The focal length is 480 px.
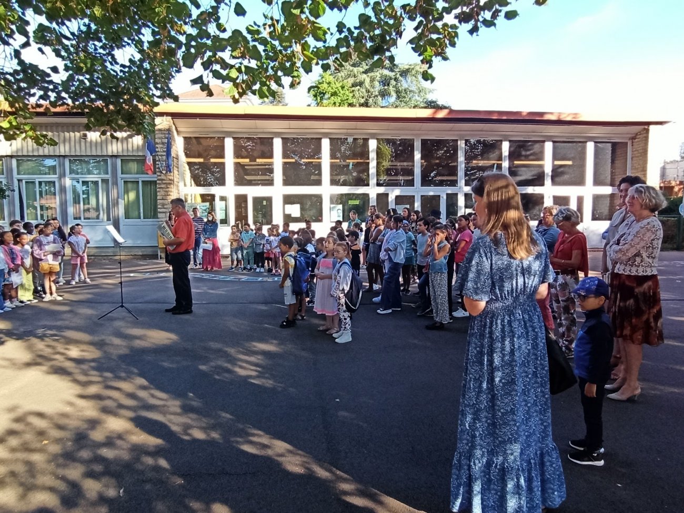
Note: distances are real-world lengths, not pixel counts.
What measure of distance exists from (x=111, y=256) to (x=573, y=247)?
1755 cm

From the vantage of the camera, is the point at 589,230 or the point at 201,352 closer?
the point at 201,352

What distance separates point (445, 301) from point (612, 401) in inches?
125

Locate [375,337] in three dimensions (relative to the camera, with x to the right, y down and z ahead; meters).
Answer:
(0.49, 1.19, 7.06)

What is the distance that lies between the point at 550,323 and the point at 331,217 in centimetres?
1348

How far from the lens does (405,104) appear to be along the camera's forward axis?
39.0 meters

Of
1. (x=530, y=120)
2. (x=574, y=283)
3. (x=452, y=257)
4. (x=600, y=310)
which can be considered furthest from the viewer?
(x=530, y=120)

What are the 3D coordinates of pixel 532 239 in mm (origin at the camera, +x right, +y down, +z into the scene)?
(1031, -91, 2588)

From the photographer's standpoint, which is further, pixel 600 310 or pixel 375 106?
pixel 375 106

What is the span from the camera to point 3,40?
5.41 metres

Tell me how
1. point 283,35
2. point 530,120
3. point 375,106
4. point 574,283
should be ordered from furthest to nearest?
1. point 375,106
2. point 530,120
3. point 574,283
4. point 283,35

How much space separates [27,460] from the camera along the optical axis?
3535 mm

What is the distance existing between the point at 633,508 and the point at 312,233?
31.1ft

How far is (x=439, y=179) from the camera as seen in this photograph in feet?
64.2

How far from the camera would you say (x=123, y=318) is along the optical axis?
8094mm

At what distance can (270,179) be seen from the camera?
61.2 ft

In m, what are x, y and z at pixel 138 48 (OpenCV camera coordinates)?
(-2.83, -2.89, 6.62)

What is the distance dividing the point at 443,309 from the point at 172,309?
4.75 meters

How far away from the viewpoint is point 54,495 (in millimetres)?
3084

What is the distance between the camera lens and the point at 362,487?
319 centimetres

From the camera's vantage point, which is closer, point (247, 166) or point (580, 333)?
point (580, 333)

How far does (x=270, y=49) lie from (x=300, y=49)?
13.3 inches

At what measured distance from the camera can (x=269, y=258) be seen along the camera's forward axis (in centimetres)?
1464
